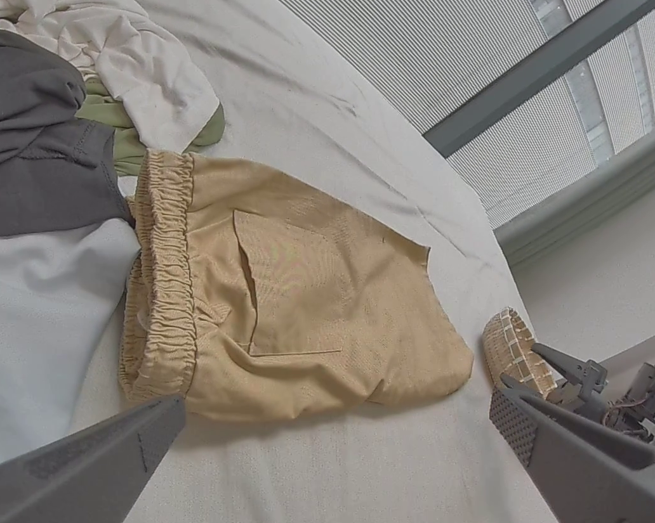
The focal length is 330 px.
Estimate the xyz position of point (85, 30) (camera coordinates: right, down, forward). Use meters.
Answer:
(-0.215, -0.198, 0.205)

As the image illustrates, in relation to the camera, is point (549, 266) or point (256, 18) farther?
point (549, 266)

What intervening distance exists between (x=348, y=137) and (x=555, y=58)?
118.4 cm

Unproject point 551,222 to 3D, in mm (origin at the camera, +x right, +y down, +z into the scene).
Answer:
(1296, -208, 1670)

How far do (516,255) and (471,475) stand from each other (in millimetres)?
1807

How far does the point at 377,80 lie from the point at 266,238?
4.000ft

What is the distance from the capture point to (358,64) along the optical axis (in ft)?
3.82

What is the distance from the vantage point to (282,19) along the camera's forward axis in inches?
28.71

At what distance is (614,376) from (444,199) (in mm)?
2081

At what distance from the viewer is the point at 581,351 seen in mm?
1596

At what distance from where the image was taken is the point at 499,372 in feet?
1.72

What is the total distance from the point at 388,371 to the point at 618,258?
2.07 metres

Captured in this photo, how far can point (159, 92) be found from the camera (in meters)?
0.27

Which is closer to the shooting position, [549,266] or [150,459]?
[150,459]

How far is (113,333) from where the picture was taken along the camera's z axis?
18.8 centimetres

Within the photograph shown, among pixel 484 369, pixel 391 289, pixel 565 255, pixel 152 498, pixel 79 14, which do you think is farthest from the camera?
pixel 565 255

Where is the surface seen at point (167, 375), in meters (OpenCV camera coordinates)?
(-0.085, 0.062, 0.162)

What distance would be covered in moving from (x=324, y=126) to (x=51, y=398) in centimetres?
53.4

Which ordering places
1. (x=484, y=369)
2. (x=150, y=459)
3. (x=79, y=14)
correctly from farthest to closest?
(x=484, y=369), (x=79, y=14), (x=150, y=459)

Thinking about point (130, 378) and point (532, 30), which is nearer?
point (130, 378)

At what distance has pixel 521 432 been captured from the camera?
3.12 inches

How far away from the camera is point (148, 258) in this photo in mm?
185

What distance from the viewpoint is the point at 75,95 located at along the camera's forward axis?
0.592 feet
